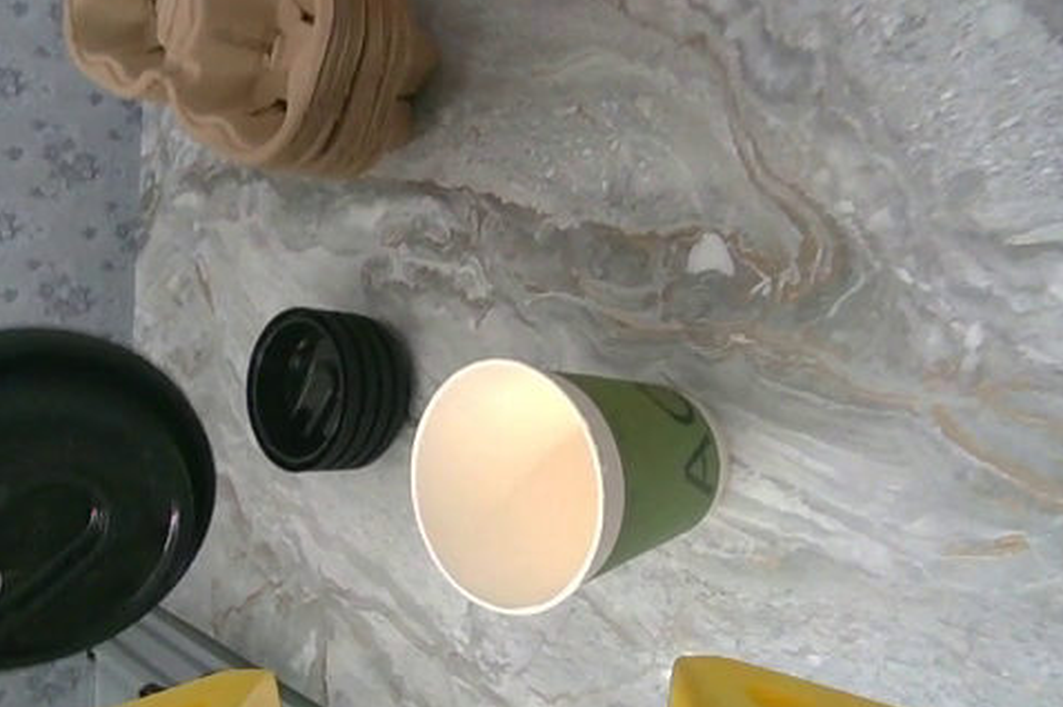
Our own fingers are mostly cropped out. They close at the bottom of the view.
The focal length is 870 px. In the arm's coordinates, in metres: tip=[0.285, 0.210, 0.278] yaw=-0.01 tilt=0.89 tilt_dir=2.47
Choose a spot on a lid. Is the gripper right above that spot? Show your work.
Lid: at (16, 496)
Where the gripper would land: (1041, 504)
Gap right in the image ≈ -0.140 m
Gap up in the image ≈ 0.017 m
Image right, in the arm's axes = (cos(yaw), sin(yaw)) = (cos(-0.01), sin(-0.01)) = (1.000, -0.010)
Image up, in the arm's axes = (-sin(yaw), cos(yaw)) = (0.010, 1.000)
Move = gap right · image right + gap up · image up = -0.140 · (1.000, -0.010) + 0.017 · (0.010, 1.000) = (-0.140, 0.018) m
Goal = tip + move = (0.285, 0.210) + (-0.140, 0.018) = (0.145, 0.228) m
Distance to move = √((-0.140)² + 0.018²) = 0.141 m
Lined up (within 0.02 m)? 0.141 ≥ 0.02, so no
